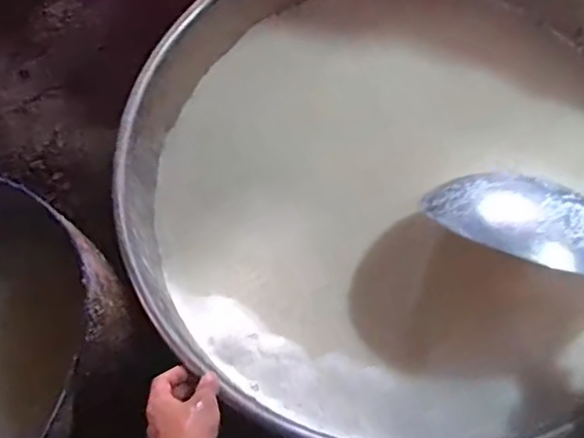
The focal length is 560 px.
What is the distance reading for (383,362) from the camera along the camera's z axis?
759mm

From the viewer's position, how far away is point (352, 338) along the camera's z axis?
777 mm

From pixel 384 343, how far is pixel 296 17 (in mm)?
575

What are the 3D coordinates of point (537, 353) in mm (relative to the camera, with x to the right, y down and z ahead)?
(322, 175, 707)

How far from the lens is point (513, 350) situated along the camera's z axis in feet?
2.361

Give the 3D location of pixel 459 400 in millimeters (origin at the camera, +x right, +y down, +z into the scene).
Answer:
(217, 231, 710)

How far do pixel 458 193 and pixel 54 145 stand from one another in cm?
143.0

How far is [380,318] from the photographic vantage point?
2.583 feet

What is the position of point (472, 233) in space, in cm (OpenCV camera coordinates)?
(19.7, 1.5, 59.0)

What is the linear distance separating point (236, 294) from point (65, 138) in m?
1.187

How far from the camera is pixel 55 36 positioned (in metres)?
1.842

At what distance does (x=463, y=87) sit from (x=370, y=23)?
0.666 ft

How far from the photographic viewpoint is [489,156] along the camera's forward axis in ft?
2.975

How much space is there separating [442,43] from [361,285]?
0.475m

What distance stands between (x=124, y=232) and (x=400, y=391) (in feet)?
1.321

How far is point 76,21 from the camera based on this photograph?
1.852 m

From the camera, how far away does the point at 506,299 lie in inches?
29.60

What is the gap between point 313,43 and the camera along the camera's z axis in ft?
3.290
